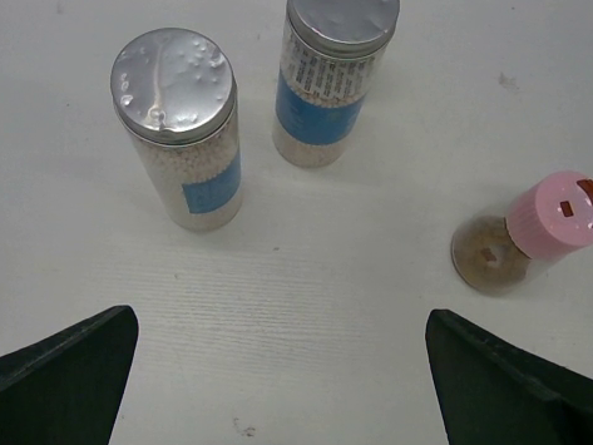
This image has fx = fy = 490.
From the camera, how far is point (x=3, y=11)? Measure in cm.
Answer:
40.7
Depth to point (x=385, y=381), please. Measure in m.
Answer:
0.340
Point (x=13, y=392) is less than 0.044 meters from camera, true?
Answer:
no
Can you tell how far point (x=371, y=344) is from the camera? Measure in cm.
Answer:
34.7
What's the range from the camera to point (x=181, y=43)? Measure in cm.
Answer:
23.5
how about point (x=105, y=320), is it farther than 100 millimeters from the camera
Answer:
yes
